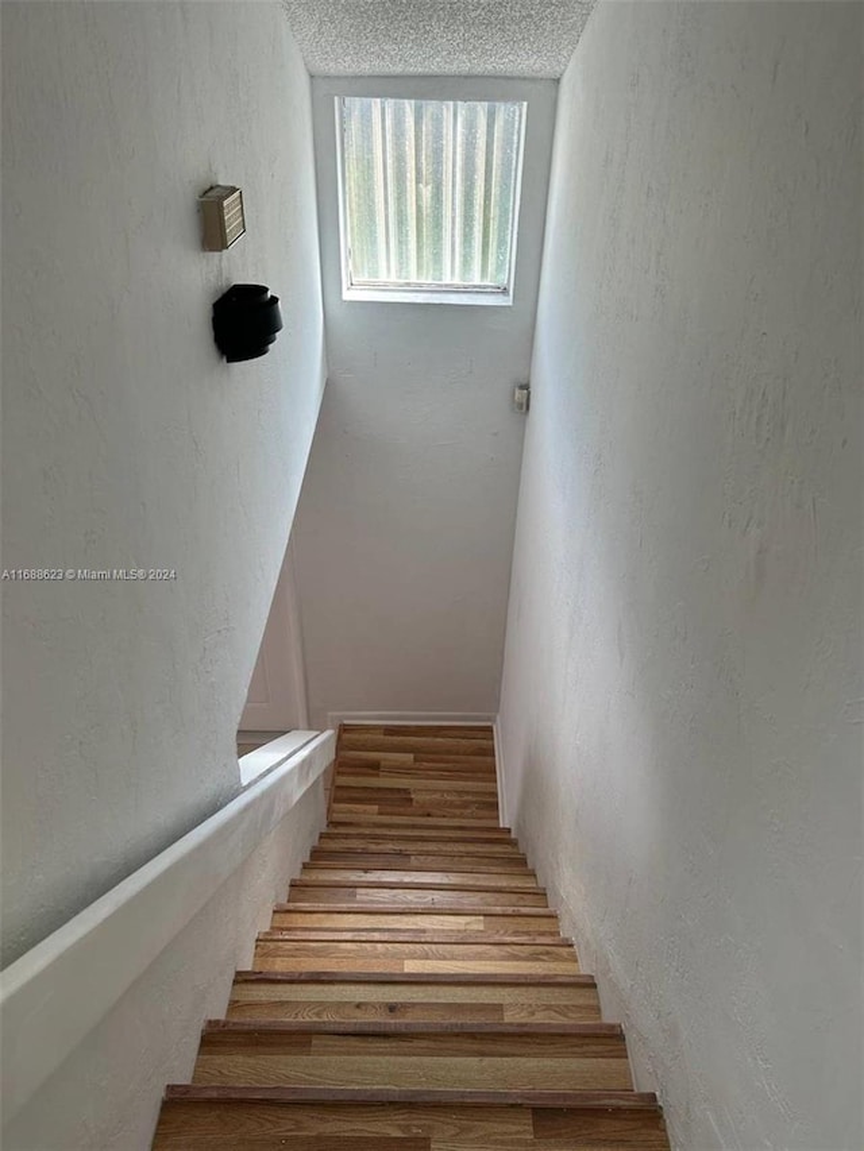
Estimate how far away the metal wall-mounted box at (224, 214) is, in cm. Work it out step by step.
Endpoints: (221, 184), (221, 253)
True span ~ 14.2 cm
Apparent span = 253 - 184 = 69 px
Focal length ~ 770 px
Depth = focal length * true span / apparent span = 770 * 14.2 / 69 = 158.5 cm
